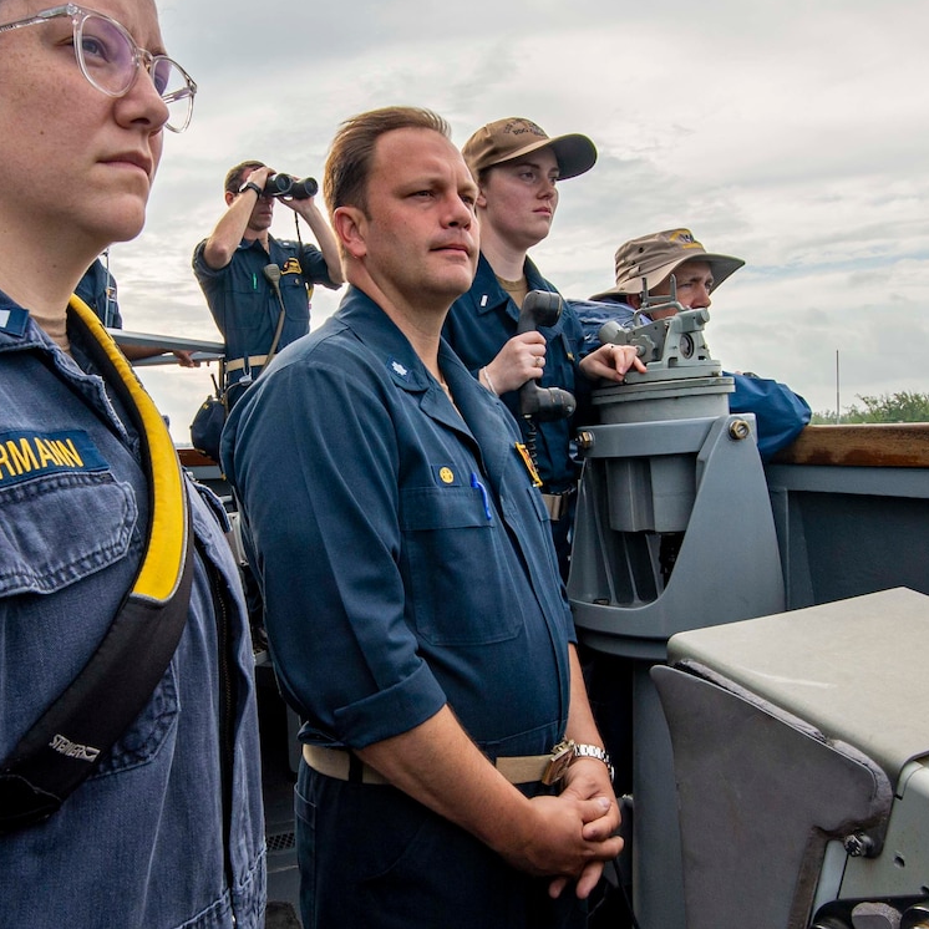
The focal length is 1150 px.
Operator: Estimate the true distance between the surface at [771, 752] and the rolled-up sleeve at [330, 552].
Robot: 1.5 ft or so.
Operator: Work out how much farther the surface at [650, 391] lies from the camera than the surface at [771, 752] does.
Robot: The surface at [650, 391] sits 2.4 ft further back.
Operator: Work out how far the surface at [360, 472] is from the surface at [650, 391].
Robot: About 2.3 ft apart.
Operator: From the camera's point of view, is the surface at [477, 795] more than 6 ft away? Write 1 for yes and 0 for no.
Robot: 0
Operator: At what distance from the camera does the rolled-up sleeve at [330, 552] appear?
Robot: 3.9 ft, roughly.
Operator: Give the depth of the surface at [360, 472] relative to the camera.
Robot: Maybe 4.1 ft.
